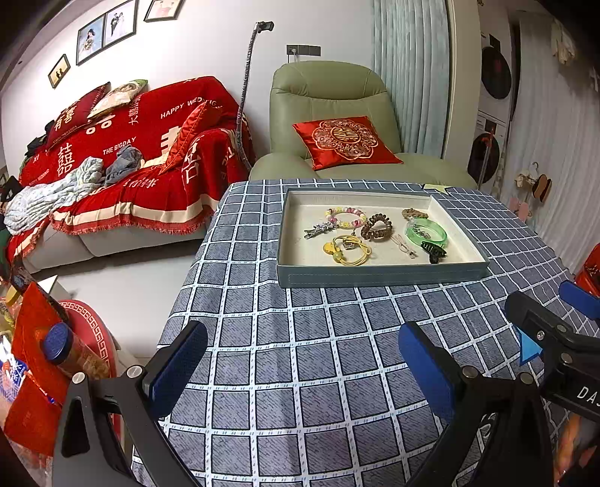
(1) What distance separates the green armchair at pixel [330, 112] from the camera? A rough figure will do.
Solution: 43 inches
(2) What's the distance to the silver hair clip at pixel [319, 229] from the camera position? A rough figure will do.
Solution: 13 inches
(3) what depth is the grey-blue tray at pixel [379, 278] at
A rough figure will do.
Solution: 10 inches
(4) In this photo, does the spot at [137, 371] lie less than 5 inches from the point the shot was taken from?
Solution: Yes
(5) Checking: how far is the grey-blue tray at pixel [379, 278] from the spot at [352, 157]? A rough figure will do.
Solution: 31 inches
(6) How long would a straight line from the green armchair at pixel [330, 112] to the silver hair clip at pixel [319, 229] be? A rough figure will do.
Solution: 42 inches
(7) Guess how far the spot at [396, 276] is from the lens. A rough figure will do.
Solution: 10 inches
